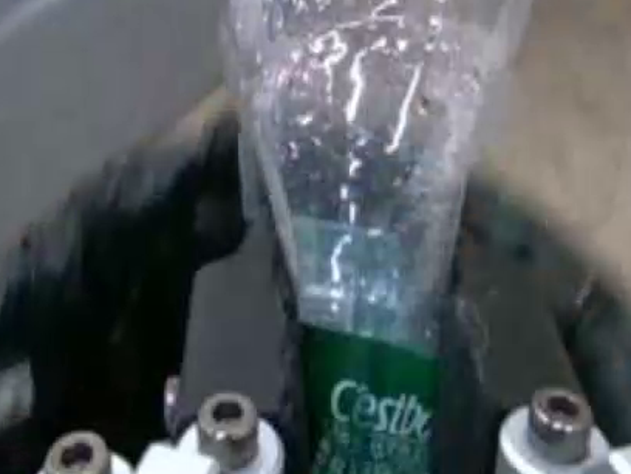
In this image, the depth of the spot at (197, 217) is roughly 11.3 inches.
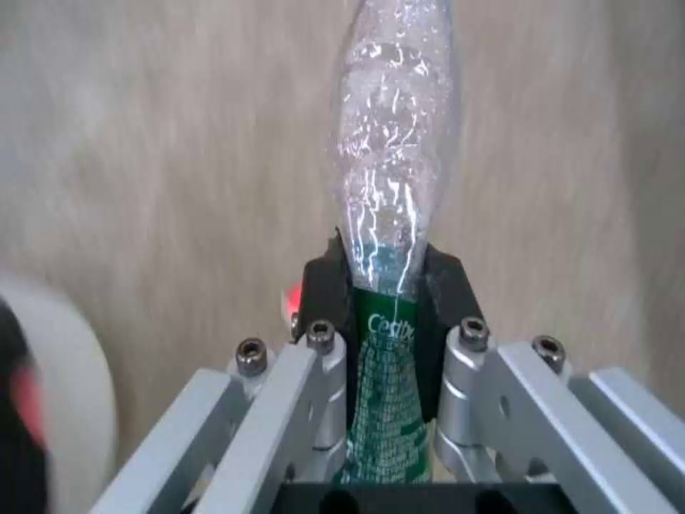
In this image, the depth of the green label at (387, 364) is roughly 4.5 inches.
